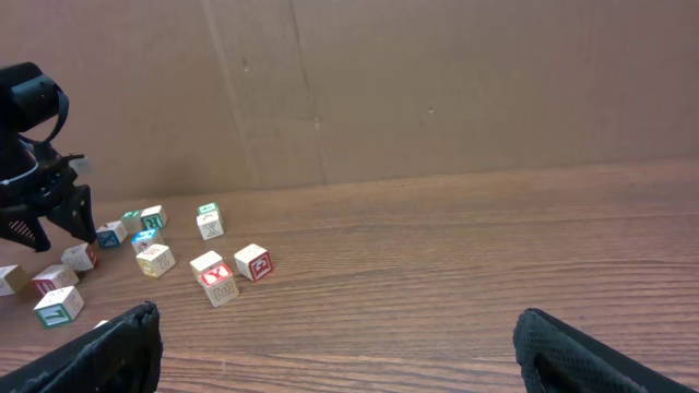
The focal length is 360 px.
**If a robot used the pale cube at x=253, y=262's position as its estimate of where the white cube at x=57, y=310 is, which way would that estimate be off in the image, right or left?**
right

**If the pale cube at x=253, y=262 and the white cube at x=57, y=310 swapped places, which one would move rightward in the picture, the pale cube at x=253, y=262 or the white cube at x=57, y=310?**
the white cube

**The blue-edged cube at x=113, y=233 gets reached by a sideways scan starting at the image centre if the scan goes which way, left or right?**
left

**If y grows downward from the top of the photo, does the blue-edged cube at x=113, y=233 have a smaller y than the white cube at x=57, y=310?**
yes

